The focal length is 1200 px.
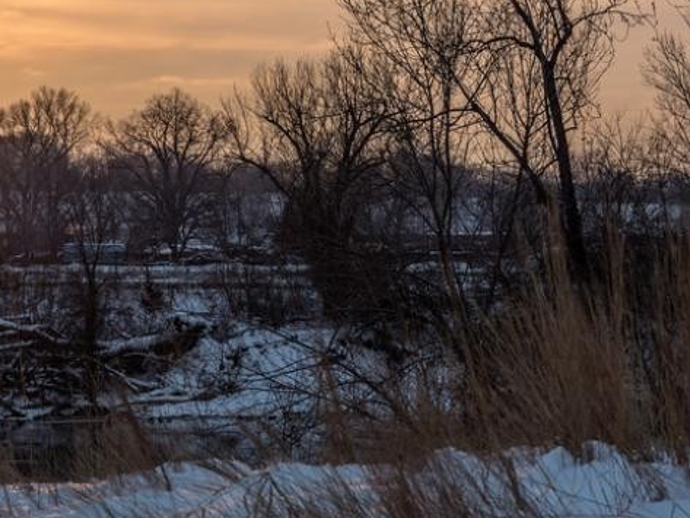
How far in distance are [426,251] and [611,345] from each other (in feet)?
34.6

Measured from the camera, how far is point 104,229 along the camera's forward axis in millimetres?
59413

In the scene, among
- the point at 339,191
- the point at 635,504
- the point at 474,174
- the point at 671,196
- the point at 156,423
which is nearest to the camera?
the point at 635,504

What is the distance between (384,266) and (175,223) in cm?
4695

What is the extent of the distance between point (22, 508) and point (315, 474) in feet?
9.23

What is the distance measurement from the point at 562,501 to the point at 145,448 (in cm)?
431

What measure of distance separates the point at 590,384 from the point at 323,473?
137 cm

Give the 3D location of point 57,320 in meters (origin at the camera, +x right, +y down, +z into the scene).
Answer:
(-7.34, 1.56, 30.60)

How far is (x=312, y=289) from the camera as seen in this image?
59.8 feet

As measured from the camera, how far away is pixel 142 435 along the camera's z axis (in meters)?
8.49

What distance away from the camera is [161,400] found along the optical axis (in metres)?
11.9

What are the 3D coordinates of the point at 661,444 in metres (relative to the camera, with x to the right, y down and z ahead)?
(1.45, 0.85, 5.49)

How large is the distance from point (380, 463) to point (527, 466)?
949 millimetres

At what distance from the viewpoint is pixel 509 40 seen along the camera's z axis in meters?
15.4

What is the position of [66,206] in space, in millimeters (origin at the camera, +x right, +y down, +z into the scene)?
(-15642, -2953, 67204)

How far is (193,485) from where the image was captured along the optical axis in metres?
6.99

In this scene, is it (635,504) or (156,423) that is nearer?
(635,504)

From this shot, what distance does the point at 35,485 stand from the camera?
8.60 meters

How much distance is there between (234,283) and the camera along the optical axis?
28558 millimetres

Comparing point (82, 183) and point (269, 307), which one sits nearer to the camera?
point (269, 307)

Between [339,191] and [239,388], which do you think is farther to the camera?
[339,191]

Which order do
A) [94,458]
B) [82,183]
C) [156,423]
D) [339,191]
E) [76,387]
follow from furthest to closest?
[82,183], [76,387], [339,191], [156,423], [94,458]

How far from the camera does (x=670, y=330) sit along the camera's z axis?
18.5 ft
